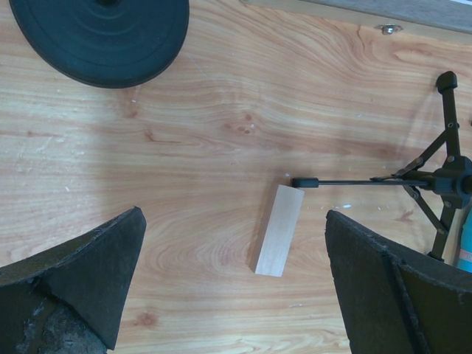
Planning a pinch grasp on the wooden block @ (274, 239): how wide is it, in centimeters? Something like 2.7 cm.
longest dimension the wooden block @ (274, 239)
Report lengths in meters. Maybe 0.074 m.
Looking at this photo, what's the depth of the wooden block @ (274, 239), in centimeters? I'd say 26.1 cm.
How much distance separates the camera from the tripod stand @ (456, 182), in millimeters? Estimated at 240 mm.
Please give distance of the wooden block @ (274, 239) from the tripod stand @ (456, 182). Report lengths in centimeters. It comes to 14.6 cm.
